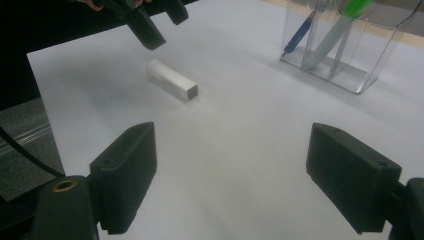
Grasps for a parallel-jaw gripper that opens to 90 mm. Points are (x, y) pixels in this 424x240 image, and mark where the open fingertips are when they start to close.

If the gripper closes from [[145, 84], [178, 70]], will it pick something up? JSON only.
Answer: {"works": true}

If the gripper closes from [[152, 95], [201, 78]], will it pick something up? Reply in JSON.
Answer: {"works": true}

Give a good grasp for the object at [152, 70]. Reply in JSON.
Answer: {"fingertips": [[155, 96], [186, 71]]}

